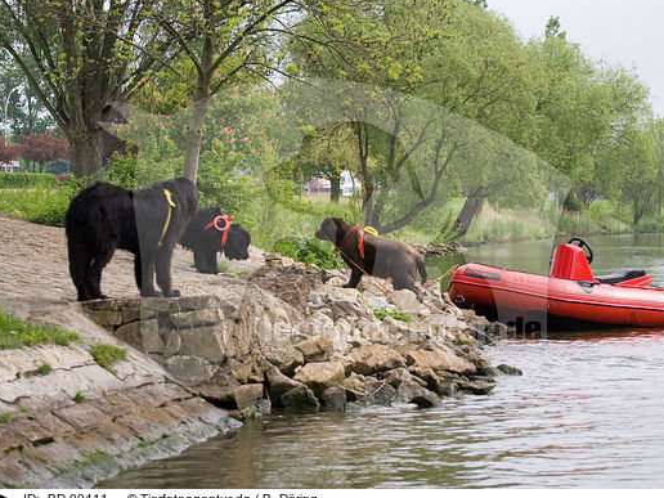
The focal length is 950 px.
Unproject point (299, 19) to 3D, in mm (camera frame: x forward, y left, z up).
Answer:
(15300, 529, 3696)

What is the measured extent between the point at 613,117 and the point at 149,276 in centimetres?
3519

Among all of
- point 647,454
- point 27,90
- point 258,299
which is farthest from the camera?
point 27,90

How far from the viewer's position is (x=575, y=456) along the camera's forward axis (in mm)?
7349

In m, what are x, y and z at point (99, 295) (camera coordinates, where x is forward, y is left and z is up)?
(8.48, 2.08, -0.41)

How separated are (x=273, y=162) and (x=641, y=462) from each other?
6.78m

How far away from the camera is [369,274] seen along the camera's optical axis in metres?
13.9

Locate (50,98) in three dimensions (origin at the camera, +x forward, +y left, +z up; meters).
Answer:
(26.66, 7.89, 4.23)

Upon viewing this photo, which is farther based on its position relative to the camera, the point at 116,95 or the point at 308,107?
the point at 116,95

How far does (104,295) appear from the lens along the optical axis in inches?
341

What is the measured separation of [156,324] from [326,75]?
7.27 m

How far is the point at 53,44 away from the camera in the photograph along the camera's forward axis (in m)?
24.3

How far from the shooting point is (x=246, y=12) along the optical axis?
1341cm

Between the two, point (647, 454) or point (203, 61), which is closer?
point (647, 454)

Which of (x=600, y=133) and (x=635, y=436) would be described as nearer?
(x=635, y=436)

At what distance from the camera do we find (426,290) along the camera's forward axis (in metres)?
15.6

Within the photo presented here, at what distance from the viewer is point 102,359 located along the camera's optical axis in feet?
25.0

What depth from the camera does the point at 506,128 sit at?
30.3 meters

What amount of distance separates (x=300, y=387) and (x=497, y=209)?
874cm

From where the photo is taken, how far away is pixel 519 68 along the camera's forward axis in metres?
30.1

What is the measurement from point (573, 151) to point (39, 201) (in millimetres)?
25524

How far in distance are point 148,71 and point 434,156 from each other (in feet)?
26.5

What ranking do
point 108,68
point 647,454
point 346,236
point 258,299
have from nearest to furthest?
1. point 647,454
2. point 258,299
3. point 346,236
4. point 108,68
